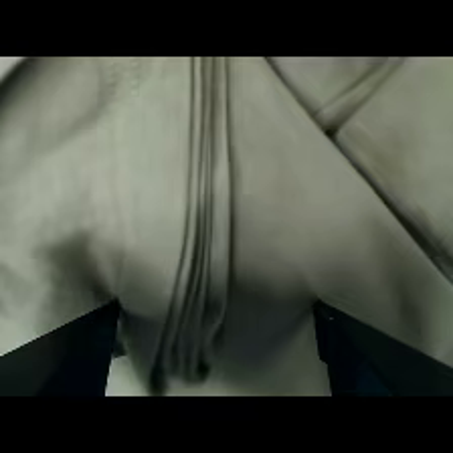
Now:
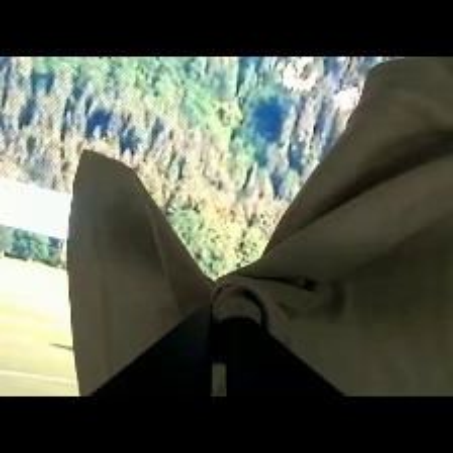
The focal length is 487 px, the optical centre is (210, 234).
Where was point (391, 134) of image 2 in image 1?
out of view
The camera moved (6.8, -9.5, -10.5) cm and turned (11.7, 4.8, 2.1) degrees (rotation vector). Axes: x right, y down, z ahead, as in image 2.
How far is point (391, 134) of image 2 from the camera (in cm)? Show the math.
Match in image 1: out of view, so can't triangulate
Depth ≈ 19.4 cm
